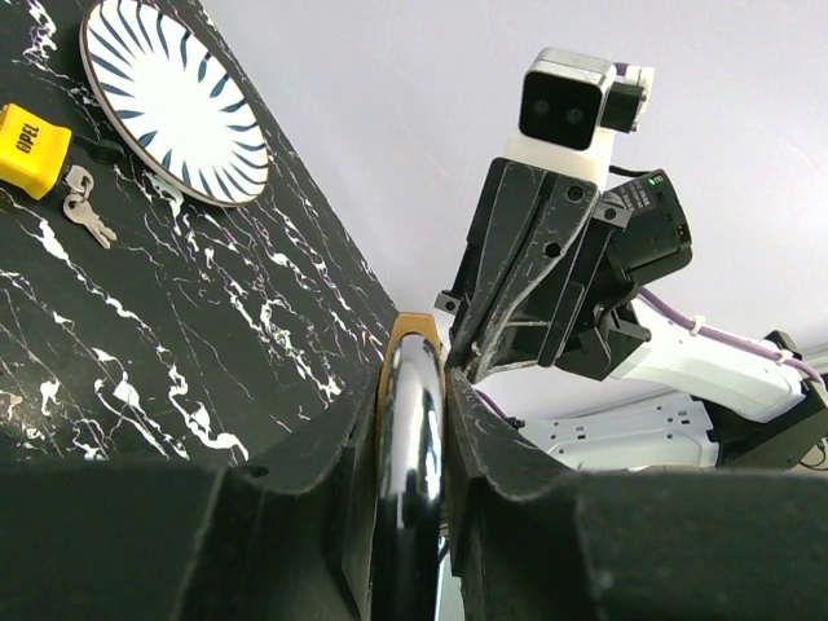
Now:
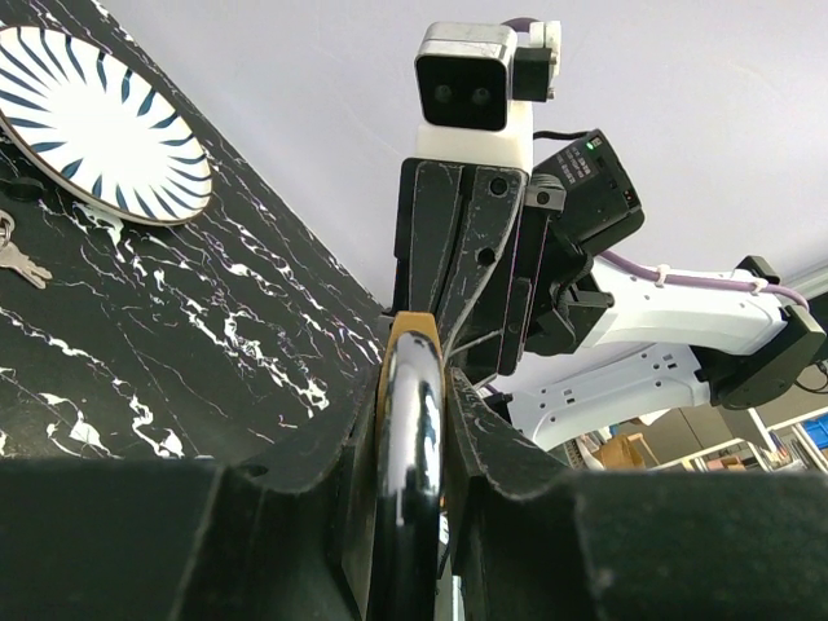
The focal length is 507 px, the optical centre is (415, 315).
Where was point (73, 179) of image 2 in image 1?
[147, 148]
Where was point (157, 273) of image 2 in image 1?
[207, 251]
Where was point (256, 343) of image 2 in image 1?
[287, 333]
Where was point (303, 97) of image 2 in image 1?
[362, 104]
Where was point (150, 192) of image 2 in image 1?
[212, 172]
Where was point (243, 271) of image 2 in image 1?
[284, 261]
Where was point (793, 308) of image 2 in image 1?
[812, 383]
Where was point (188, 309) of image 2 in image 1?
[230, 290]
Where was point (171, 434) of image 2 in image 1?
[201, 407]
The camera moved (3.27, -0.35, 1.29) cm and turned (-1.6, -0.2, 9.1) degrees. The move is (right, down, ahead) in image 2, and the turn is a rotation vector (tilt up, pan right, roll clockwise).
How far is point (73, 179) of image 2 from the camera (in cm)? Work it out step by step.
In image 1: (147, 148)
Lens distortion: small
With the camera's turn undone = (147, 148) rotated by (1.6, 0.2, -9.1) degrees = (123, 177)
Parallax in x = 123 - 73 = 50 px
Pixels from centre = 123 - 415 = -292 px
Depth = (focal length * move right - pixels from centre * move ahead) / parallax = (507 * 3.27 - (-292) * 1.29) / 50 = (1657.89 - (-376.68)) / 50 = 2034.57 / 50 = 40.7 cm
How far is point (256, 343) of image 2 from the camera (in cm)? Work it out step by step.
In image 1: (287, 333)
Lens distortion: small
With the camera's turn undone = (287, 333) rotated by (1.6, 0.2, -9.1) degrees = (292, 339)
Parallax in x = 292 - 256 = 36 px
Pixels from centre = 292 - 415 = -123 px
Depth = (focal length * move right - pixels from centre * move ahead) / parallax = (507 * 3.27 - (-123) * 1.29) / 36 = (1657.89 - (-158.67)) / 36 = 1816.56 / 36 = 50.5 cm
